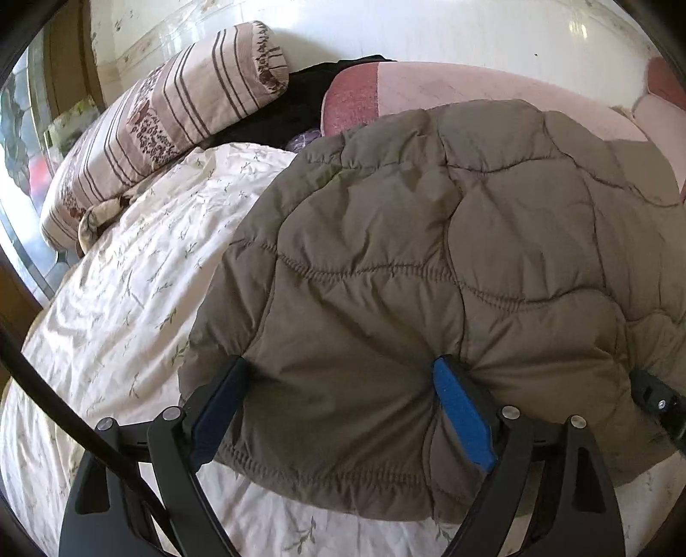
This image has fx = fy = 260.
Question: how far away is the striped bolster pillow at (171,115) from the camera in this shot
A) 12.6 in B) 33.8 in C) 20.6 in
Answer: A

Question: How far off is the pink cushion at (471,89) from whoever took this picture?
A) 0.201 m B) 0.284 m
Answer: B

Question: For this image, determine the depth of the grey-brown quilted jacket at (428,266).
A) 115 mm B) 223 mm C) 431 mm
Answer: A

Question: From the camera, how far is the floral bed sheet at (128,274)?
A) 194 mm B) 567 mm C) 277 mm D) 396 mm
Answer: C

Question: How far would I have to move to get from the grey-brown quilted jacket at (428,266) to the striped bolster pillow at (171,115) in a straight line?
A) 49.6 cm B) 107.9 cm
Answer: A

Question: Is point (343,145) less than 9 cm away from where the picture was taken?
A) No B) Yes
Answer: A

